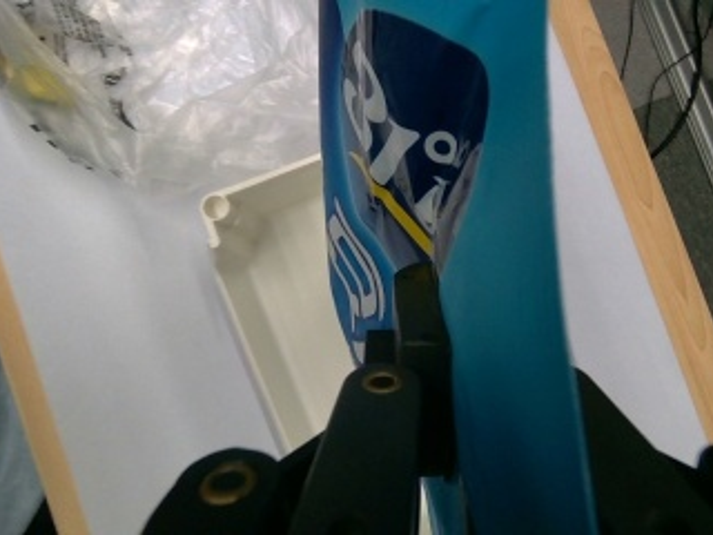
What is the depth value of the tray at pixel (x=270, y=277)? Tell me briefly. Roughly 406 millimeters.
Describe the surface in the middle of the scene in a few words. White surface with wood-look edges
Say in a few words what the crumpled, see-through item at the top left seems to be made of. Clear thin plastic
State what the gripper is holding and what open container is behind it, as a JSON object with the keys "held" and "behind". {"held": "blue packet", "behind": "cream-coloured tray"}
